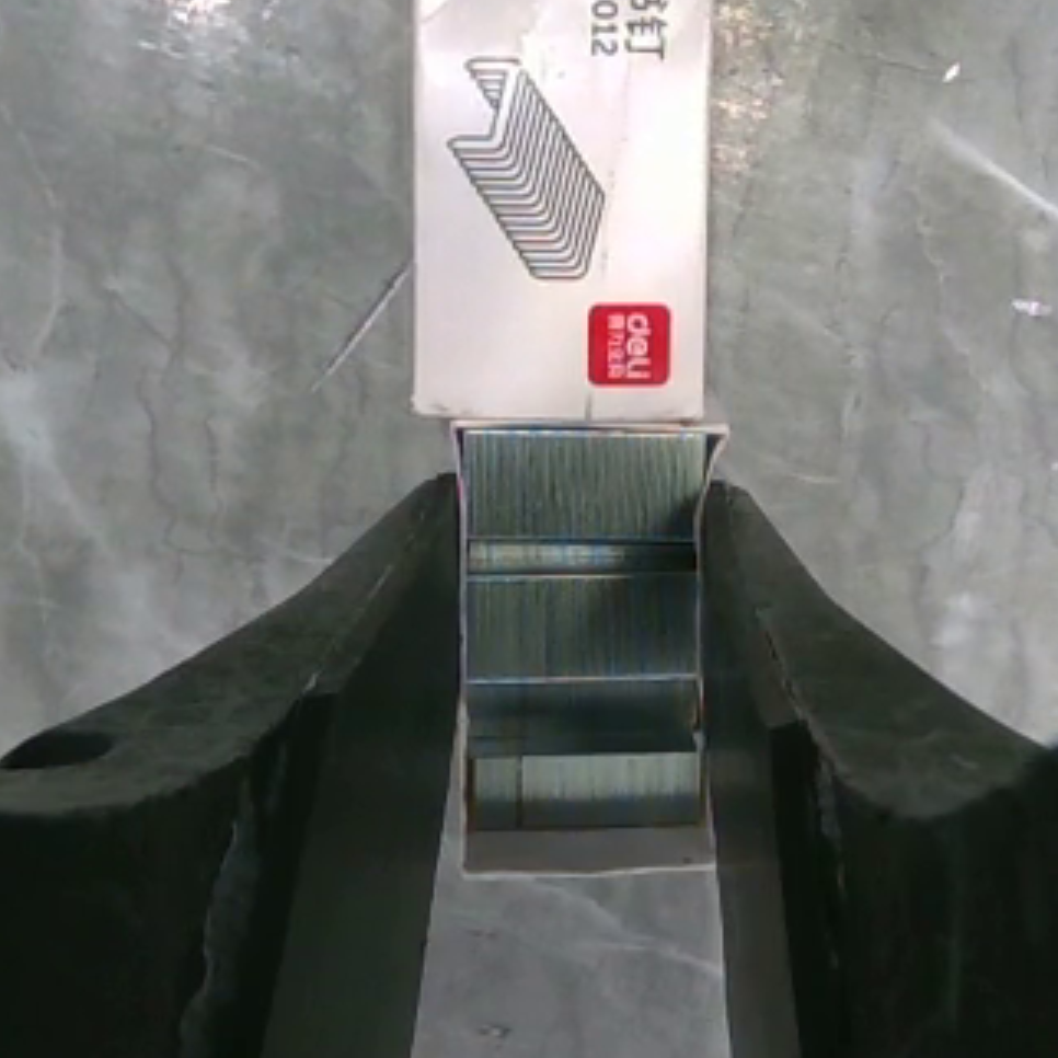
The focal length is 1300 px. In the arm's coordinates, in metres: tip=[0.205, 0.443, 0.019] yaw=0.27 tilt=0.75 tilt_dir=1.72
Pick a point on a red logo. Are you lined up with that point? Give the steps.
Red logo: at (625, 333)
Going straight down, the gripper lands at: (578, 521)
Gap right in the image ≈ 0.005 m
Gap up in the image ≈ 0.022 m
Image right, in the arm's axes = (cos(yaw), sin(yaw)) = (cos(0.27), sin(0.27)) = (0.964, 0.267)
Image up, in the arm's axes = (-sin(yaw), cos(yaw)) = (-0.267, 0.964)
Move = gap right × image right + gap up × image up = 0.005 × (0.964, 0.267) + 0.022 × (-0.267, 0.964) = (-0.001, 0.023) m
New position = tip + move = (0.205, 0.443) + (-0.001, 0.023) = (0.204, 0.466) m
Length of the move = √((-0.001)² + 0.023²) = 0.023 m
Lined up (within 0.02 m)? 0.023 ≥ 0.02, so no
